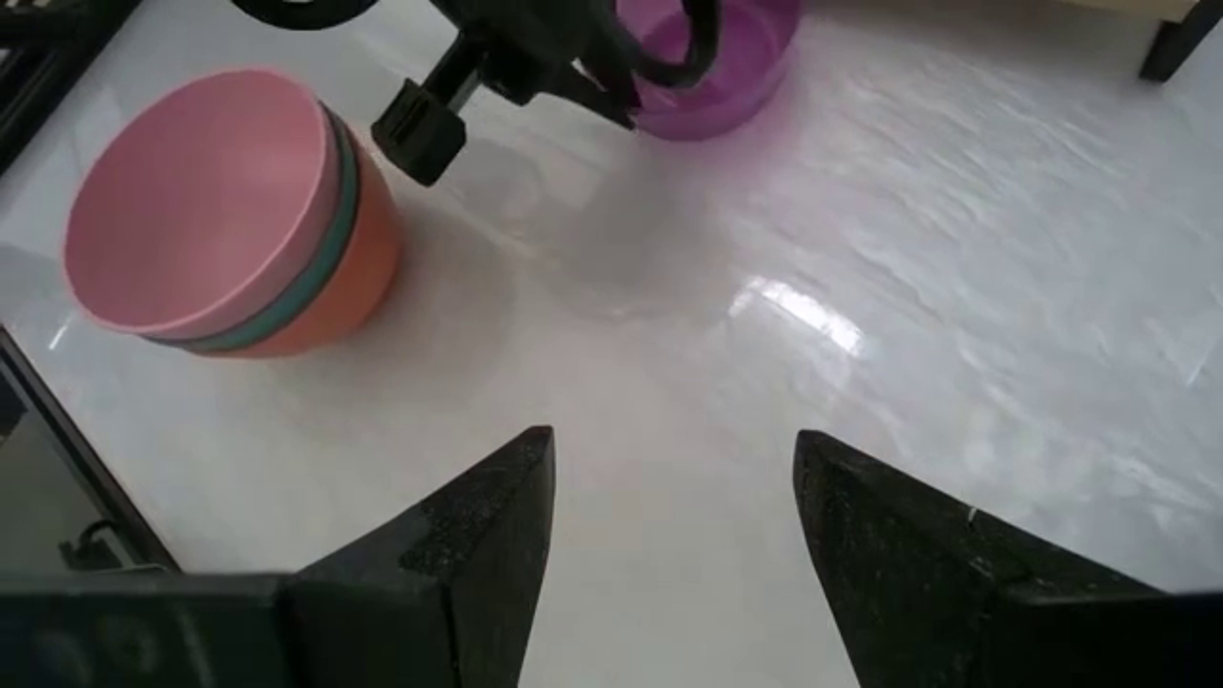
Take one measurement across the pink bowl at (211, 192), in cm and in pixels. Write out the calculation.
True size ≈ 14.7 cm
Edges: (93, 319), (315, 97)
Size in pixels = √((315 − 93)² + (319 − 97)²) = 314 px
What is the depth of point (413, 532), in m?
0.068
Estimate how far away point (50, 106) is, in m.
0.535
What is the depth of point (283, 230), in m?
0.354
